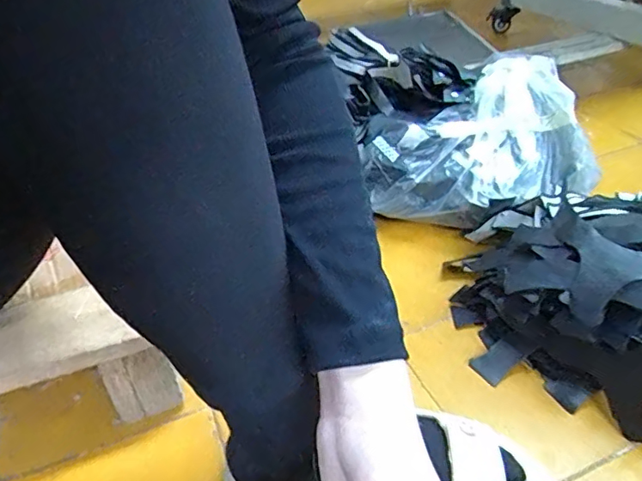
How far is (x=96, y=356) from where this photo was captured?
1.470 feet

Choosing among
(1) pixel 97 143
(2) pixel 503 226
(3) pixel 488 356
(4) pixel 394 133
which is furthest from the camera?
(4) pixel 394 133

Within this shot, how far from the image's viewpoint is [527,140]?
672mm

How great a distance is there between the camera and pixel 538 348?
0.514m

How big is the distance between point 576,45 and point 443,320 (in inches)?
21.68

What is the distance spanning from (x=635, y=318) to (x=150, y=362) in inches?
16.34

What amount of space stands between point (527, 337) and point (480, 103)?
12.17 inches

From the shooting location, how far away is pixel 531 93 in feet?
2.114

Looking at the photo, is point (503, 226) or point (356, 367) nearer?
point (356, 367)

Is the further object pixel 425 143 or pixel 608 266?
pixel 425 143

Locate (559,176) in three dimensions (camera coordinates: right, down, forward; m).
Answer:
(0.285, -0.076, 0.642)

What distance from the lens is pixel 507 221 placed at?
0.620 metres

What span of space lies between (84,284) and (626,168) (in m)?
0.799

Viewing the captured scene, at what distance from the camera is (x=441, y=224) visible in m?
0.694

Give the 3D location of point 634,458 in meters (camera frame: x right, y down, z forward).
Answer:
(0.262, 0.182, 0.450)

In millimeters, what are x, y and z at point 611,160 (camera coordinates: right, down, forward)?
(459, -127, 851)

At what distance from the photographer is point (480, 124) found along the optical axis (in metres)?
0.652

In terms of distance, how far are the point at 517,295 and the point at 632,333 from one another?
0.321 feet

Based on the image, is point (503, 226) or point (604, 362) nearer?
point (604, 362)

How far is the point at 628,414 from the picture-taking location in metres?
0.465

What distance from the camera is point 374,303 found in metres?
0.274

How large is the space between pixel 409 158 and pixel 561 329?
0.284 m

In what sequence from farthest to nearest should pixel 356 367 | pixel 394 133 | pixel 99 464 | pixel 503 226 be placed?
pixel 394 133, pixel 503 226, pixel 99 464, pixel 356 367
